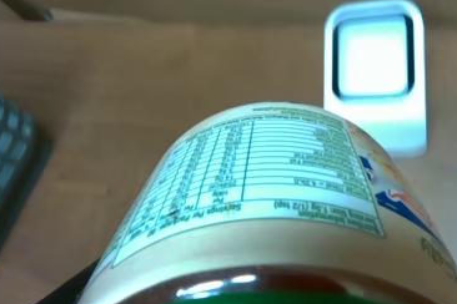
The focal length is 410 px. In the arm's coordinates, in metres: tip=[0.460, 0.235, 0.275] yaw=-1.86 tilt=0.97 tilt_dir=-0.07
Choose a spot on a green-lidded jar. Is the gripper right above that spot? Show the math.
Green-lidded jar: pixel (276, 251)
Spot straight below the gripper: (279, 271)
Gap right in the picture ~ 0.012 m
Gap up in the picture ~ -0.003 m
Picture right, in the arm's axes = (cos(yaw), sin(yaw)) = (cos(-1.86), sin(-1.86)) = (-0.285, -0.958)
Picture up, in the arm's axes = (-sin(yaw), cos(yaw)) = (0.958, -0.285)
Move = gap right * picture right + gap up * picture up = 0.012 * (-0.285, -0.958) + (-0.003) * (0.958, -0.285) = (-0.006, -0.011) m
New position = tip + move = (0.460, 0.235) + (-0.006, -0.011) = (0.454, 0.224) m
Distance to move = sqrt((-0.006)**2 + (-0.011)**2) = 0.013 m
Lined up (within 0.02 m)? 0.013 < 0.02, so yes
